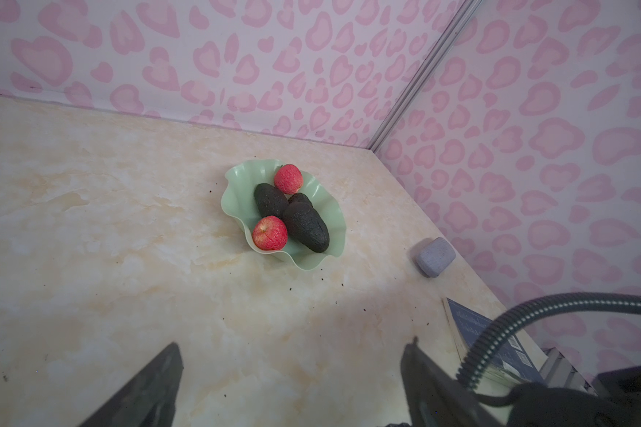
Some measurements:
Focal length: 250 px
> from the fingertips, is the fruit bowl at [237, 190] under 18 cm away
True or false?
False
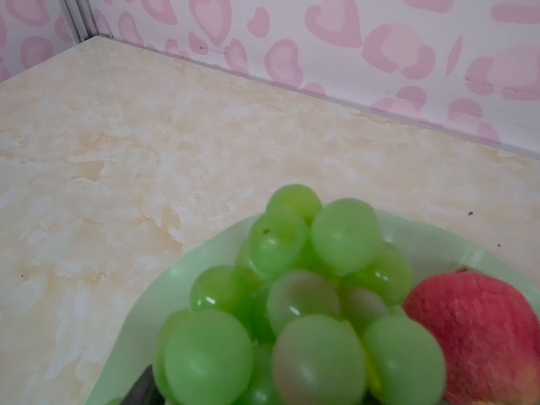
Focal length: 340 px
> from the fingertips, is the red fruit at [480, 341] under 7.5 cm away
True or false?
False
